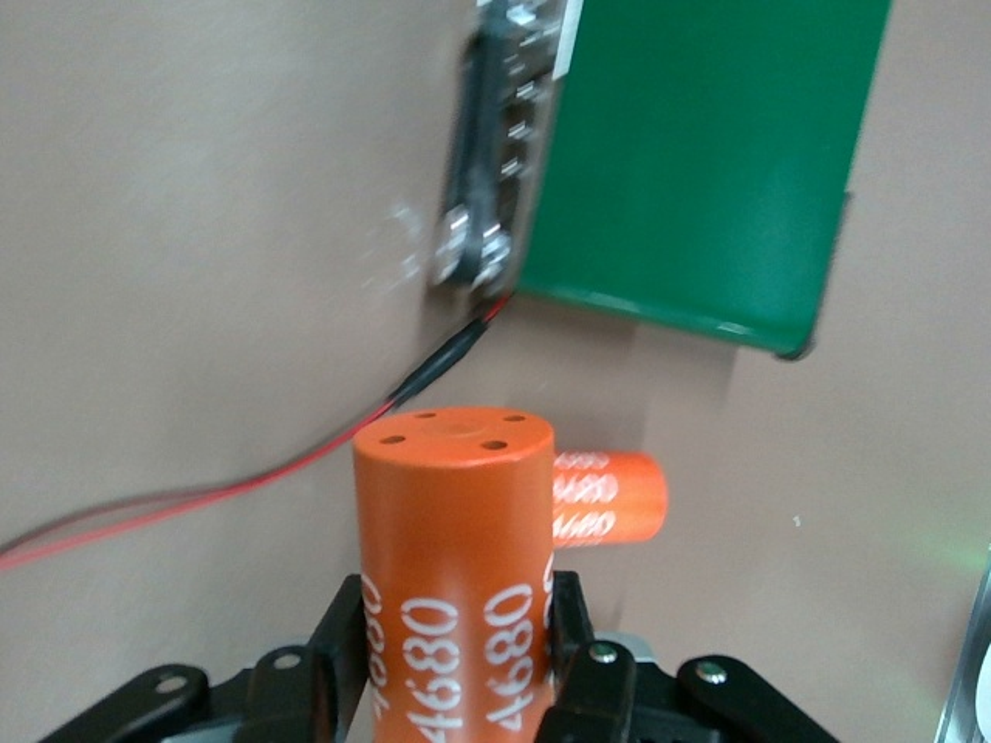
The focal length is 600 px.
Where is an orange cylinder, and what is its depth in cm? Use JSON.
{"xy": [452, 480], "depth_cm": 11.2}
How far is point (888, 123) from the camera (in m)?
0.368
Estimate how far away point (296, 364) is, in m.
0.268
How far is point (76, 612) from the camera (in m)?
0.251
